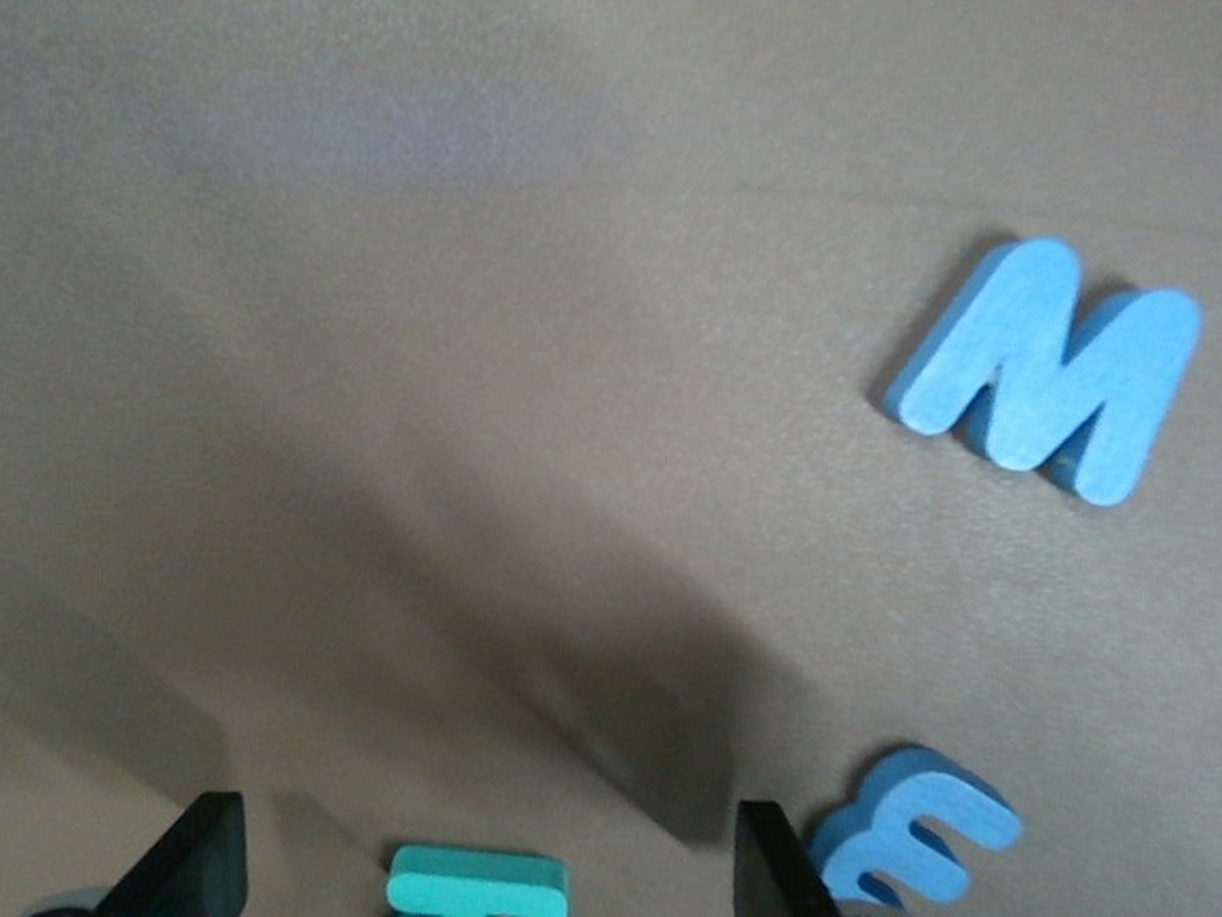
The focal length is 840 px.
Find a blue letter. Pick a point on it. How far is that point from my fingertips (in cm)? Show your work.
Where the fingertips would meet: at (492, 841), depth ≈ 16.4 cm
Blue letter: at (1081, 399), depth ≈ 12.1 cm
Forward = object depth − fingertip depth = 12.1 − 16.4 = -4.3 cm
Right of the fingertips ≈ 8.9 cm
Down from the fingertips ≈ -8.1 cm
Straight-line distance = √(forward² + right² + down²) = √((-4.3)² + 8.9² + (-8.1)²) = 12.8 cm
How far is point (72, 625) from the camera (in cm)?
14.9
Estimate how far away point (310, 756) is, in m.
0.153
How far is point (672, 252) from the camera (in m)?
0.125
